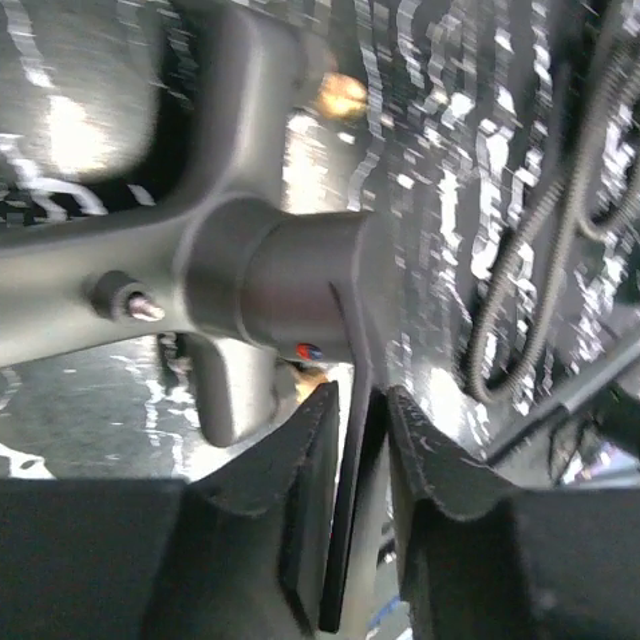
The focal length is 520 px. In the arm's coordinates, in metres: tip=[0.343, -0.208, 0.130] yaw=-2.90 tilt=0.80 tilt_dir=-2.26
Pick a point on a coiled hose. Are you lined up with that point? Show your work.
Coiled hose: at (623, 78)
Where the gripper would land if lowered straight down: (325, 367)
Offset right in the picture ≈ 0.291 m
Offset up in the picture ≈ 0.088 m
Picture right, in the arm's axes = (cos(yaw), sin(yaw)) = (cos(-2.90), sin(-2.90)) = (-0.971, -0.239)
Picture up, in the arm's axes = (-sin(yaw), cos(yaw)) = (0.239, -0.971)
Move = offset right * picture right + offset up * picture up = 0.291 * (-0.971, -0.239) + 0.088 * (0.239, -0.971) = (-0.262, -0.155) m
Goal = tip + move = (0.343, -0.208) + (-0.262, -0.155) = (0.081, -0.363) m
Distance to move = sqrt((-0.262)^2 + (-0.155)^2) = 0.304 m
Lined up (within 0.02 m)? 0.304 >= 0.02, so no
